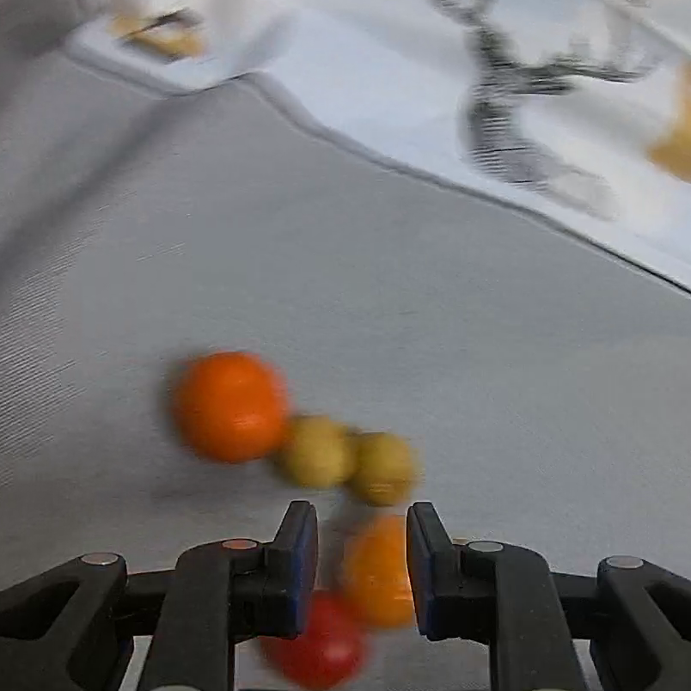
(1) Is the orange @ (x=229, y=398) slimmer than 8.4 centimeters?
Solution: Yes
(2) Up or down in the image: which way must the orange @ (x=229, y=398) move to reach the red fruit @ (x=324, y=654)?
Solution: down
